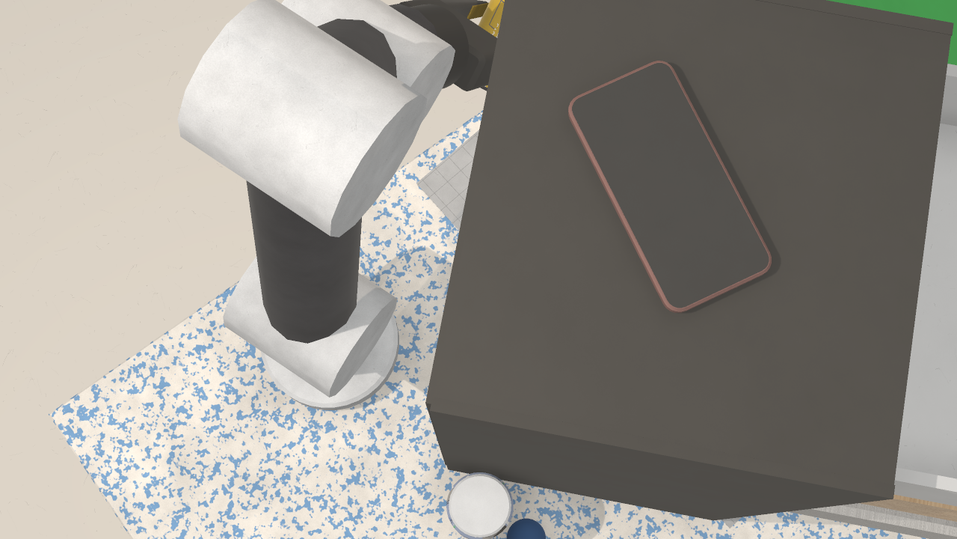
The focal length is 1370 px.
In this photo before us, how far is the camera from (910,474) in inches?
33.18

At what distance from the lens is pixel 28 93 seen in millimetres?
2406

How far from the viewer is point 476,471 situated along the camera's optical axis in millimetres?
1351

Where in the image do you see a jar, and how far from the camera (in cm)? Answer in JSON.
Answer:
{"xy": [479, 506], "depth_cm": 126.6}

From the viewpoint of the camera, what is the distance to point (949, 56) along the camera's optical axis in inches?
66.49

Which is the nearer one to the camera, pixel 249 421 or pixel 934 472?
pixel 934 472

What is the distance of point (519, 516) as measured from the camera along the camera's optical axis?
1415mm

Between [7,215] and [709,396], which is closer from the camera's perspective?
[709,396]

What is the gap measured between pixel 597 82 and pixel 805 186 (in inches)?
5.67

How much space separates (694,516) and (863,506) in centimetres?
18.2

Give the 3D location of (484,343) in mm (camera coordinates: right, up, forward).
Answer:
(3, -45, 827)

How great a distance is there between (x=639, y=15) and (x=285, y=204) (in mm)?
255

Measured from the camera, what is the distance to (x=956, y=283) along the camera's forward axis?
37.66 inches

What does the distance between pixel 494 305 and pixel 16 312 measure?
1.695 meters

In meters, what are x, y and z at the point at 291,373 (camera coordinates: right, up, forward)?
(-0.193, -0.107, 1.408)

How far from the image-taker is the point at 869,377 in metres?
0.824

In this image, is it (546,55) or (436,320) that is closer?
(546,55)

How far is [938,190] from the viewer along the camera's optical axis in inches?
38.19
